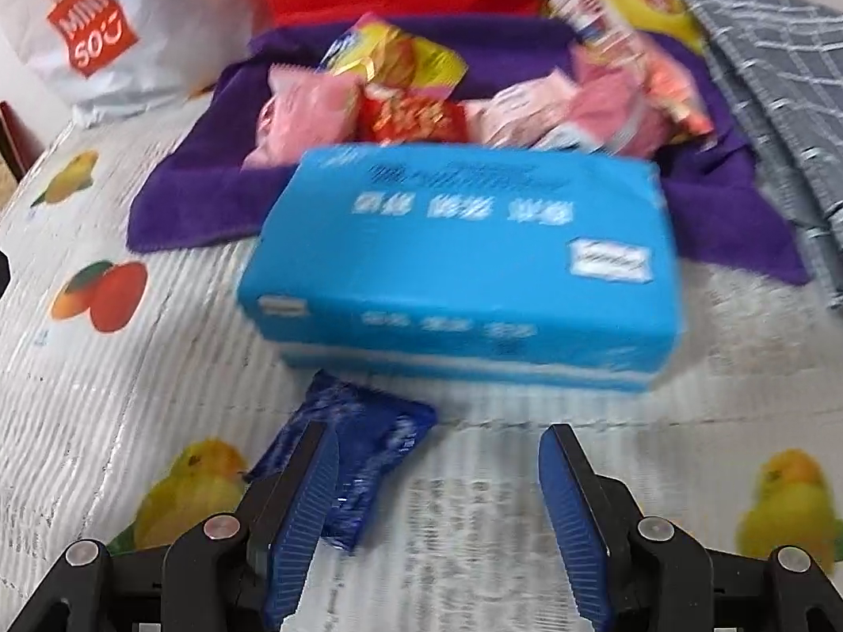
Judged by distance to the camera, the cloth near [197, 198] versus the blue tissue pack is farther.
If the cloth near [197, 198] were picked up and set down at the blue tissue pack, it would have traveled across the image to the right.
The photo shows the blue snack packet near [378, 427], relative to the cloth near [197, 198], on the right.
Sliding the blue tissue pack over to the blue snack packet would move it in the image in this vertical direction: down.
